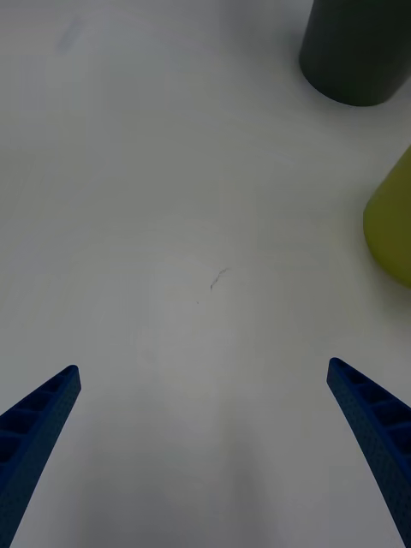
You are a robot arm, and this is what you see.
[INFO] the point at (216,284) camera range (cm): 36
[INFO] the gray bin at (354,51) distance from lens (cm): 42
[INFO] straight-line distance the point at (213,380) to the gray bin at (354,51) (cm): 43
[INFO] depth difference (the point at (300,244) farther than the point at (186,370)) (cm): 7
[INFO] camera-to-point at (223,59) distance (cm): 49
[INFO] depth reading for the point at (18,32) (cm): 46
